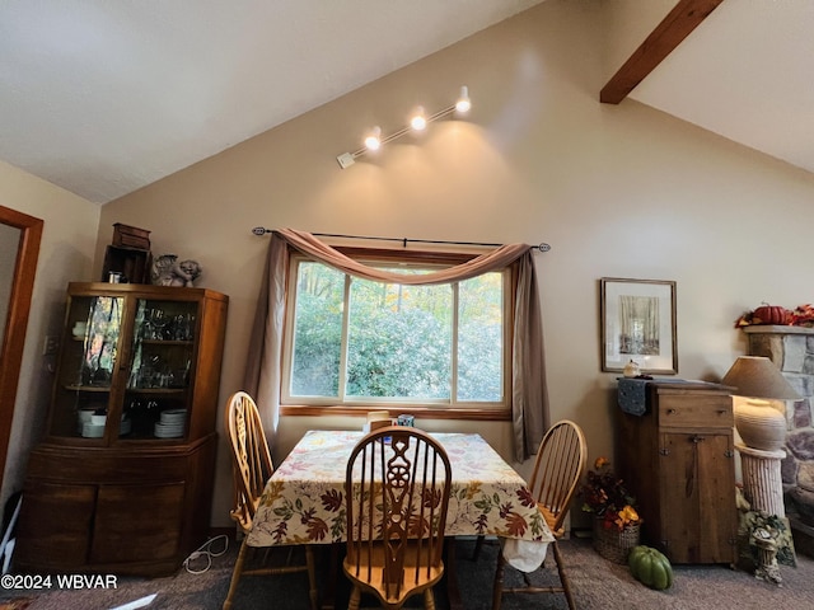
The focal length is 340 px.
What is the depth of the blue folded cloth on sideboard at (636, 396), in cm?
226.8
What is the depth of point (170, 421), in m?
2.062
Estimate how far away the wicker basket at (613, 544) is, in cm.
213.5
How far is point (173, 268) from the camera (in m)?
2.271
